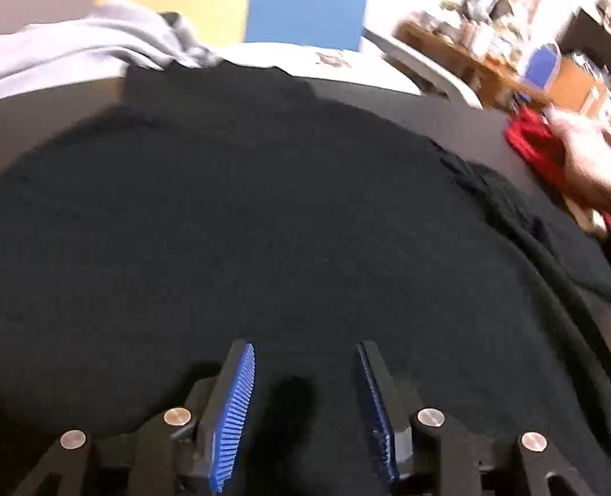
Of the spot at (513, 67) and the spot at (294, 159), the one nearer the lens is the spot at (294, 159).
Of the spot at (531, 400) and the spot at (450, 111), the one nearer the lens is the spot at (531, 400).
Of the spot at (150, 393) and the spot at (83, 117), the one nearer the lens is the spot at (150, 393).
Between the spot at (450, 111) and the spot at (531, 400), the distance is 482 millimetres.
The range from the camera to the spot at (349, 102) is 418 millimetres.
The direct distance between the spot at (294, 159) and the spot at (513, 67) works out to 1503 millimetres.
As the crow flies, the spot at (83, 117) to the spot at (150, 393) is 283 millimetres.
